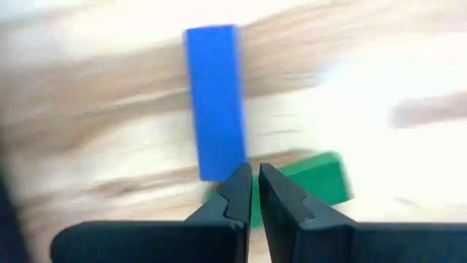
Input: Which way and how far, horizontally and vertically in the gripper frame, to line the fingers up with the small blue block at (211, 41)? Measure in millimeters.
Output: 21 millimeters left, then 58 millimeters up
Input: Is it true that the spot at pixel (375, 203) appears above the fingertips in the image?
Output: no
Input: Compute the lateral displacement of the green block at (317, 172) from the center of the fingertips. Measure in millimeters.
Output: 33 millimeters right
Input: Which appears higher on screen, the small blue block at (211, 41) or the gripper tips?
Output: the small blue block at (211, 41)
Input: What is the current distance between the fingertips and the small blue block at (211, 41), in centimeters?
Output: 6.7 centimeters
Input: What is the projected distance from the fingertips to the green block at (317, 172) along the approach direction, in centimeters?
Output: 1.4 centimeters
